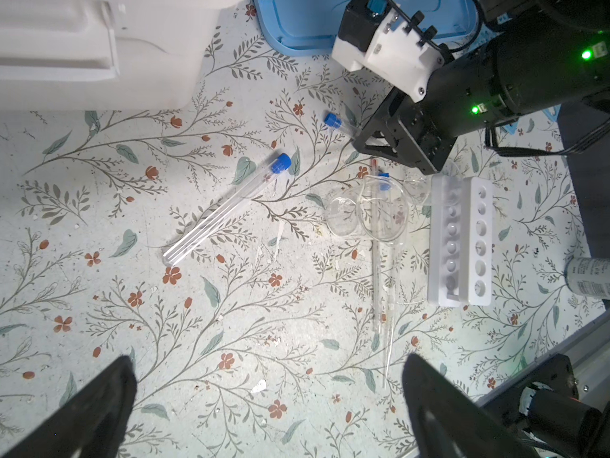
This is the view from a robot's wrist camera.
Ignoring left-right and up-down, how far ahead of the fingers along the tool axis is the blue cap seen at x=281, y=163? 0.219 m
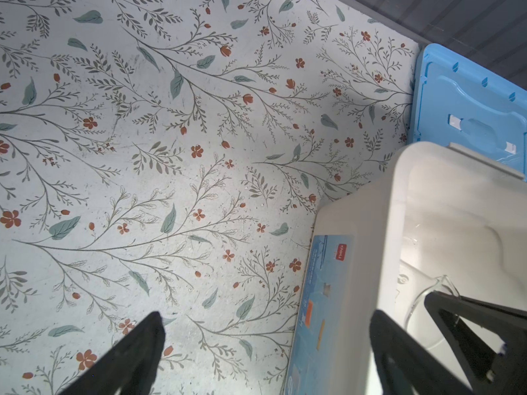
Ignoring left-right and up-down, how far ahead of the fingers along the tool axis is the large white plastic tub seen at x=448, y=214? 0.163 m
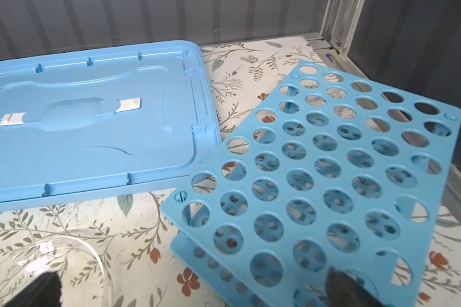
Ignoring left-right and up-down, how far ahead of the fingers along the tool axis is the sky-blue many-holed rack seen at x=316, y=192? 0.070 m
